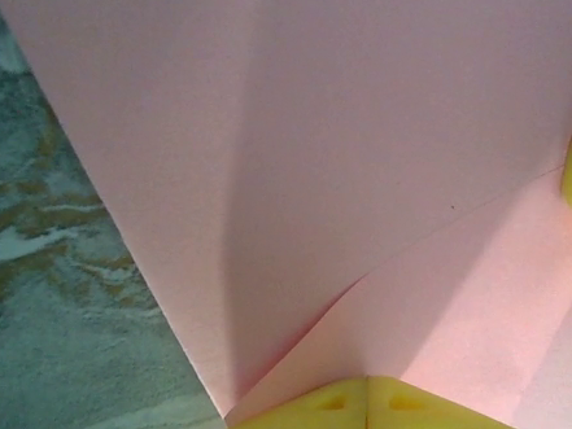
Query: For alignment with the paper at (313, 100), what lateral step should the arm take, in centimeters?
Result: 0.7 cm to the left
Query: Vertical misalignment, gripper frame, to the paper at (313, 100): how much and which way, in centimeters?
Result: 5.5 cm up
